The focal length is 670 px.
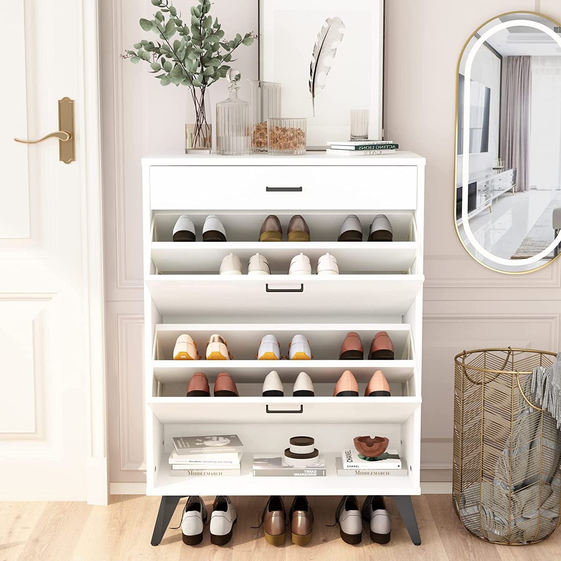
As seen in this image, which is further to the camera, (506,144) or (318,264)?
(506,144)

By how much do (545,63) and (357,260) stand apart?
1.13 m

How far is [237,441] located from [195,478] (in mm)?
217

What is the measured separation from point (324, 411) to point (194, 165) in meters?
0.99

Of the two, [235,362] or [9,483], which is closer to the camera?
[235,362]

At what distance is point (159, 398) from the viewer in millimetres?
2367

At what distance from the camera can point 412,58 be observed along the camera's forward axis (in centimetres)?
267

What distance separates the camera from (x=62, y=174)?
2662 millimetres

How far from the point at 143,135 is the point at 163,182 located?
1.67 feet

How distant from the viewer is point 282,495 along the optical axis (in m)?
2.51

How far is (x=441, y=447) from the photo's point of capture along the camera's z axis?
113 inches

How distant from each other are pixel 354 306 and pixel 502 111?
1012mm

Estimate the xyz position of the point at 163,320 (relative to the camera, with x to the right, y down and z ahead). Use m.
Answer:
(-0.45, 0.15, 2.57)

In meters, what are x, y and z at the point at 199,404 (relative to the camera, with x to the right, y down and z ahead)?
(-0.29, 0.44, 2.37)

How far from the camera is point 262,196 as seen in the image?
89.8 inches

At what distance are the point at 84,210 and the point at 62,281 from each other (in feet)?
1.00

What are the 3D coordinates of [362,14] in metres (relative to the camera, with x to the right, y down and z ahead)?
(0.32, -1.03, 2.60)

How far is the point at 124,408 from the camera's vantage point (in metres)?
2.83

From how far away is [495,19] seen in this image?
2.63 meters

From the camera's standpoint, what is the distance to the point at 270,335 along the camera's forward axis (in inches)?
94.9
